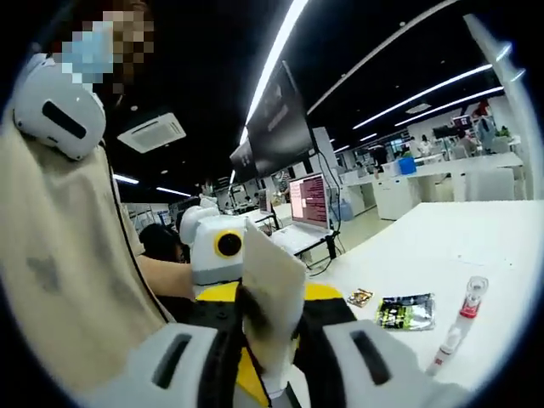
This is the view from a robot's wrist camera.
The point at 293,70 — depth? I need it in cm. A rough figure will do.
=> ~219 centimetres
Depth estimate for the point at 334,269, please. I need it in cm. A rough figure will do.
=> ~63 centimetres
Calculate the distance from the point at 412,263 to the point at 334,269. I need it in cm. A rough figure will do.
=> ~31 centimetres
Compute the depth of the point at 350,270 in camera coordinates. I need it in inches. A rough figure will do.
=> ~22 inches
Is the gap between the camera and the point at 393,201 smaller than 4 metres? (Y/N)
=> Y
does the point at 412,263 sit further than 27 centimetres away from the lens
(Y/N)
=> Y
